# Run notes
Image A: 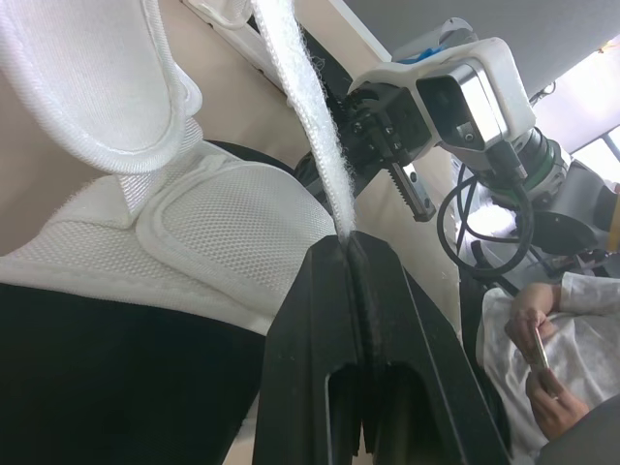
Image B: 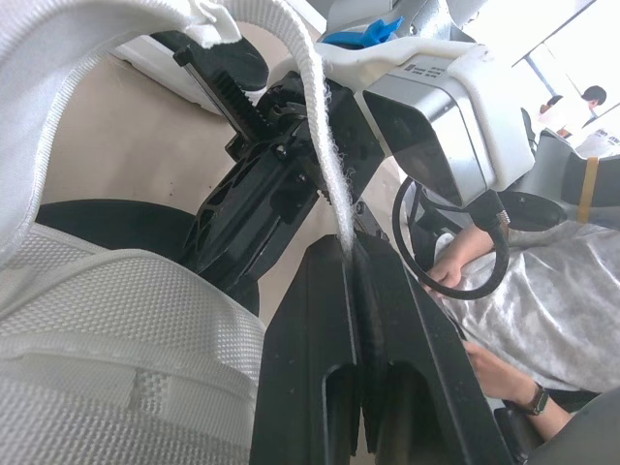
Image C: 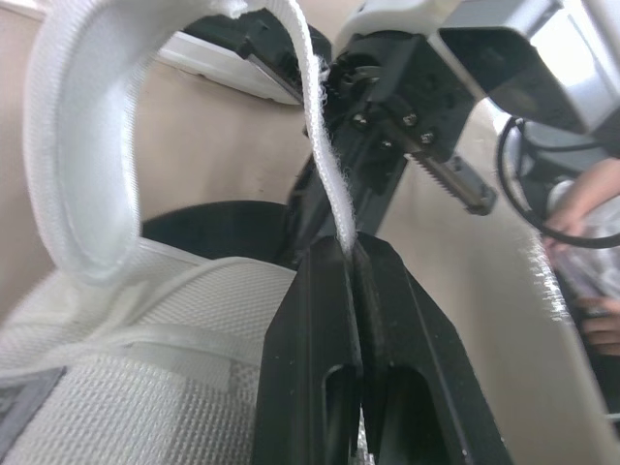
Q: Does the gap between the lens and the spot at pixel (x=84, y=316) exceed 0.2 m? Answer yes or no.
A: no
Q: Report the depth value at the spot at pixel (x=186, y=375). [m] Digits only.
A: 0.075
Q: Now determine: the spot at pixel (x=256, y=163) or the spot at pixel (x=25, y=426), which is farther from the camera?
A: spot at pixel (x=256, y=163)
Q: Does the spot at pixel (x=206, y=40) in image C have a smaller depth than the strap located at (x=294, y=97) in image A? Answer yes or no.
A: no
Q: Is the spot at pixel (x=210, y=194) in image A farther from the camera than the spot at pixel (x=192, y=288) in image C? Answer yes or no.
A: yes
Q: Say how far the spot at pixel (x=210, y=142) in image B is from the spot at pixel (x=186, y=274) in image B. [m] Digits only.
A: 0.140
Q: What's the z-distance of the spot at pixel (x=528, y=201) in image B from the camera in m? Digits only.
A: 0.276
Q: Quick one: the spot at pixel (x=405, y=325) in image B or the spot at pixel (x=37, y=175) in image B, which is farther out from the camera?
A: spot at pixel (x=37, y=175) in image B
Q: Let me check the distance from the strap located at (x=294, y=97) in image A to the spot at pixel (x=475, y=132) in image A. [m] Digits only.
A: 0.130
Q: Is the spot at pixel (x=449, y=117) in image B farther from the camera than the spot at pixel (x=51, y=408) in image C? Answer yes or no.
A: yes
